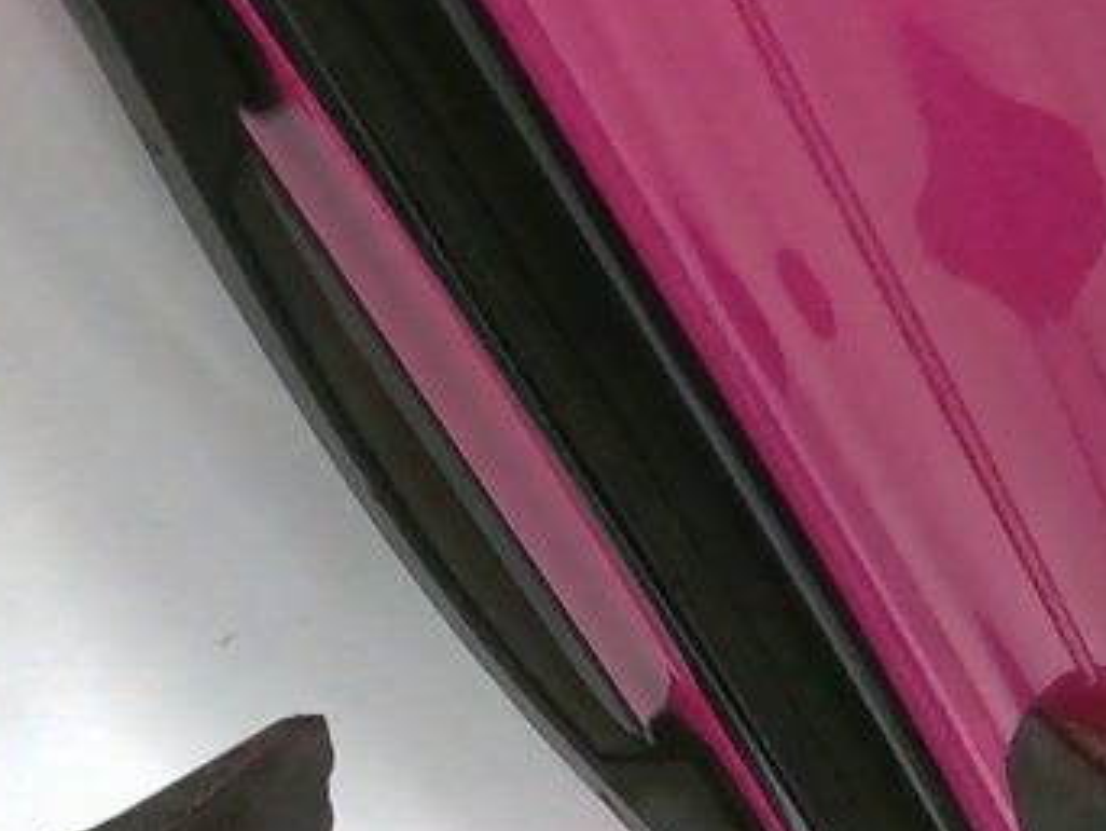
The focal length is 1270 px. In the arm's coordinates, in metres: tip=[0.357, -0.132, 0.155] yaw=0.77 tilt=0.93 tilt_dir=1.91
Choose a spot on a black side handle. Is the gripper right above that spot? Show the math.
Black side handle: at (454, 528)
Where the gripper would land: (358, 616)
Gap right in the image ≈ 0.001 m
Gap up in the image ≈ 0.020 m
Image right, in the arm's axes = (cos(yaw), sin(yaw)) = (cos(0.77), sin(0.77)) = (0.718, 0.696)
Image up, in the arm's axes = (-sin(yaw), cos(yaw)) = (-0.696, 0.718)
Move = gap right × image right + gap up × image up = 0.001 × (0.718, 0.696) + 0.020 × (-0.696, 0.718) = (-0.013, 0.015) m
Target = tip + move = (0.357, -0.132) + (-0.013, 0.015) = (0.344, -0.117) m
Distance to move = √((-0.013)² + 0.015²) = 0.01985 m
Lined up (within 0.02 m)? 0.01985 < 0.02, so yes
